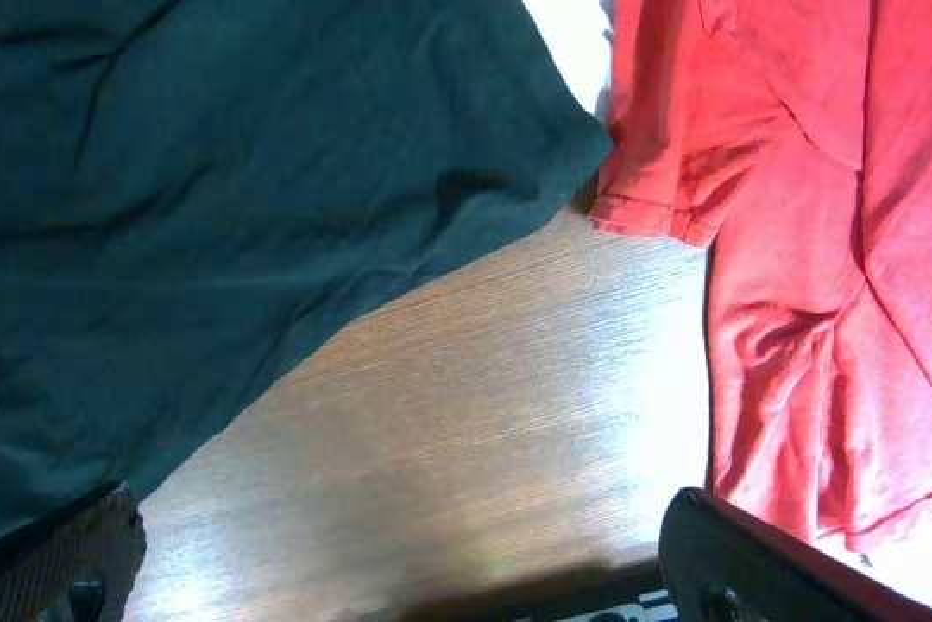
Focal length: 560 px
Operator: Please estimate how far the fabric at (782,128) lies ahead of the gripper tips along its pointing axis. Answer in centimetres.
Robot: 24.2 centimetres
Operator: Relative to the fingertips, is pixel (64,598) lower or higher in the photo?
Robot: lower
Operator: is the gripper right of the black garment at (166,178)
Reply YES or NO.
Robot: YES
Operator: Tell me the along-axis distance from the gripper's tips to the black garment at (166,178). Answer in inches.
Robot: 10.9 inches
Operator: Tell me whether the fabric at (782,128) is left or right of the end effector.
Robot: right
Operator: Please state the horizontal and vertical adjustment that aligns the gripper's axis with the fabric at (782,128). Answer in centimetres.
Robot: 20.4 centimetres to the right, then 3.6 centimetres up
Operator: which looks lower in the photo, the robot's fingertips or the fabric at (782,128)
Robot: the robot's fingertips
